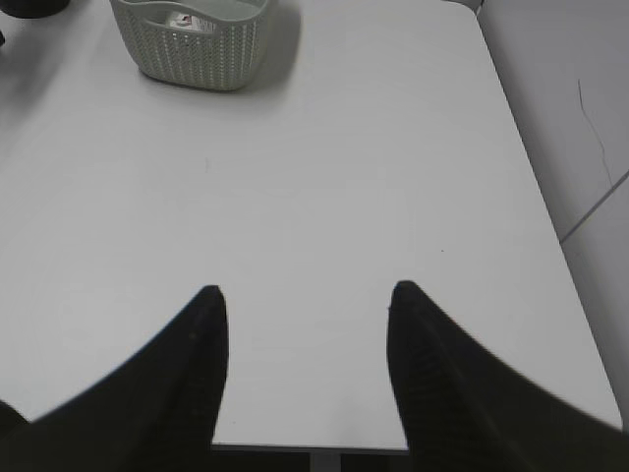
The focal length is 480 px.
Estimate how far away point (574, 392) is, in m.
0.35
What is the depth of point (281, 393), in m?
0.33
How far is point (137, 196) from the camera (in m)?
0.41
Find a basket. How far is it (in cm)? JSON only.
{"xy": [212, 49], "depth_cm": 44.8}
